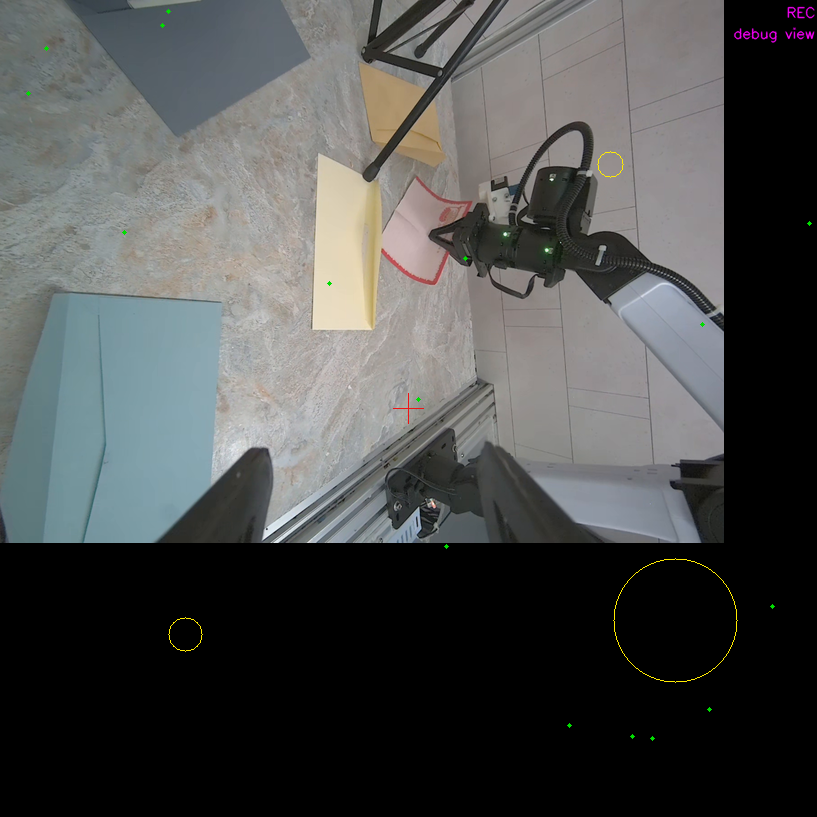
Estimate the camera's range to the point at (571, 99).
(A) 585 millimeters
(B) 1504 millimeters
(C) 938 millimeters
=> A
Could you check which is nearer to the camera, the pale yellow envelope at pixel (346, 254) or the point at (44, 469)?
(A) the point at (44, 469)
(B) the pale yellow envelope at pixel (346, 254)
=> A
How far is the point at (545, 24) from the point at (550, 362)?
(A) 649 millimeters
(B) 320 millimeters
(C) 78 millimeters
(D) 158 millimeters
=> A
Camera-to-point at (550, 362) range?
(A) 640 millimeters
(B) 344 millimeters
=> A
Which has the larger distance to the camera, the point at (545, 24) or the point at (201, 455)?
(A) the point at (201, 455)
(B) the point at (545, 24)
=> B
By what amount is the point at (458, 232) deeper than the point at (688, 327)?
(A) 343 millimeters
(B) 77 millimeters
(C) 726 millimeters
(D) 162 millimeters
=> D
